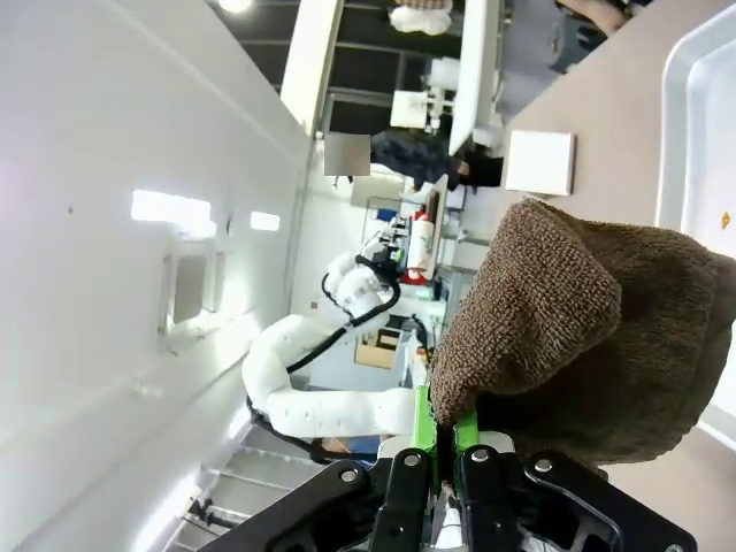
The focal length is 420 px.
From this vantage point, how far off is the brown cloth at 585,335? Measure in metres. 0.099
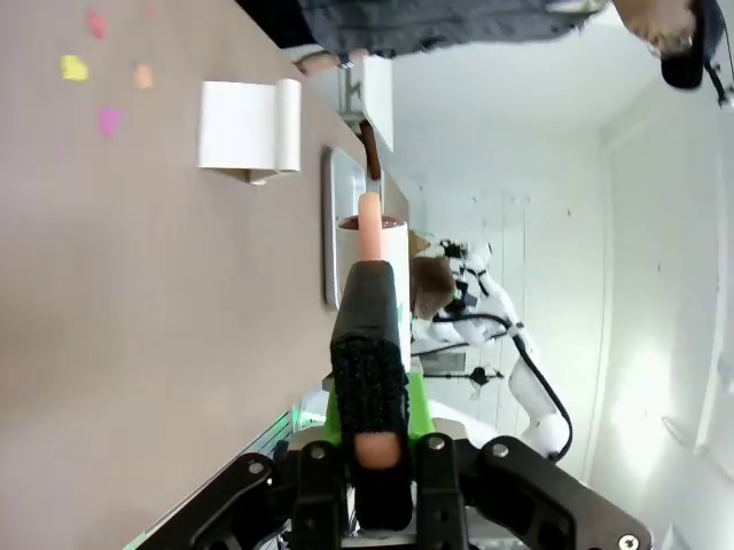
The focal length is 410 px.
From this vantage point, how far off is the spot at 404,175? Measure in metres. 4.169
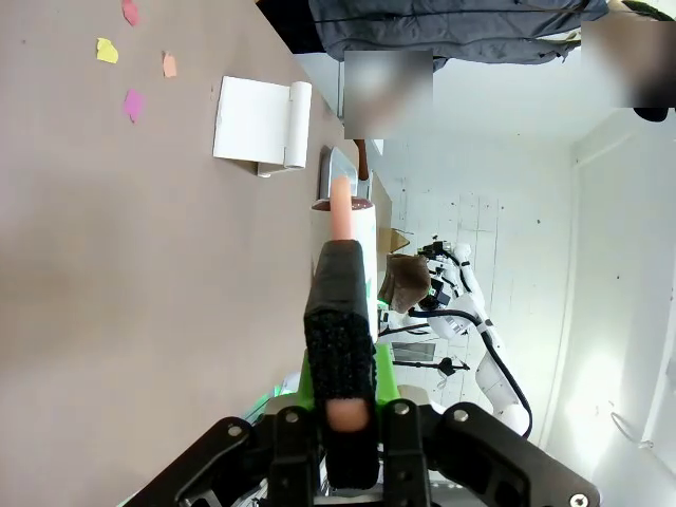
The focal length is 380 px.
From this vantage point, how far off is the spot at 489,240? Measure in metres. 3.806
